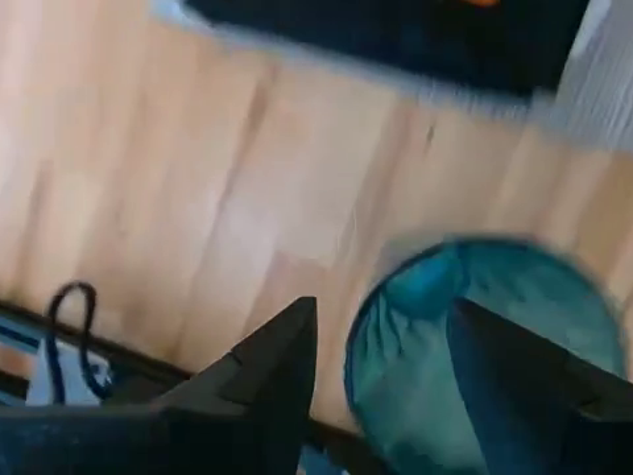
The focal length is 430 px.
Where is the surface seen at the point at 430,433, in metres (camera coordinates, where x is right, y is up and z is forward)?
(0.081, -0.140, 0.297)

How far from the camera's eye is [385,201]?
285 millimetres

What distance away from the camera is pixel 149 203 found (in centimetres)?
30.4

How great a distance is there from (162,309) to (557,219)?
0.28 m

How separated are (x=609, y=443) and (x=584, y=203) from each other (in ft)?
0.88

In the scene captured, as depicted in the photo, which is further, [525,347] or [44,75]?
[44,75]

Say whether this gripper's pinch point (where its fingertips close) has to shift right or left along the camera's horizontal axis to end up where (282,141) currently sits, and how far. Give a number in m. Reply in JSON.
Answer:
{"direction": "left", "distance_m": 0.039}

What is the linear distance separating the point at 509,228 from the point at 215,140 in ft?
0.68

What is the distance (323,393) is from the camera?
0.31 m

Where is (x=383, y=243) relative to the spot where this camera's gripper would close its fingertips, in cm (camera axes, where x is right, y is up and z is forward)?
(2.9, 1.6, 18.1)

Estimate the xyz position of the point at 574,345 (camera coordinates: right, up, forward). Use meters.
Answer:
(0.172, -0.072, 0.273)

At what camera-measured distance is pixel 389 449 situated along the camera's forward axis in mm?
299

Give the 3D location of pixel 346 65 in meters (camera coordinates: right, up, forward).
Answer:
(0.019, 0.110, 0.274)

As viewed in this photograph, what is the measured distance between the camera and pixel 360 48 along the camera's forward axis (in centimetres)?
25.6

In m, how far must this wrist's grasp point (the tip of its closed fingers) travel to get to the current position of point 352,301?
0.19

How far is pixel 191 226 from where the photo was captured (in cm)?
30.3

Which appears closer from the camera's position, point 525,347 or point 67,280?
point 525,347

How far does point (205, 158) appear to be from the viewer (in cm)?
29.5

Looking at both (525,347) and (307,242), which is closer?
(525,347)

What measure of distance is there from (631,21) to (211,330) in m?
0.34

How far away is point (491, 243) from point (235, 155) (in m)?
0.18

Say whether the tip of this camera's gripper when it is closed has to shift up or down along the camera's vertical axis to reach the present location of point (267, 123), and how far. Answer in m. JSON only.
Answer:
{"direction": "up", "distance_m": 0.096}

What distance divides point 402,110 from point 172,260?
189 mm

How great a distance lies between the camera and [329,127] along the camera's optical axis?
281 millimetres

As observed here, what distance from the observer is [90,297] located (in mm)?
318
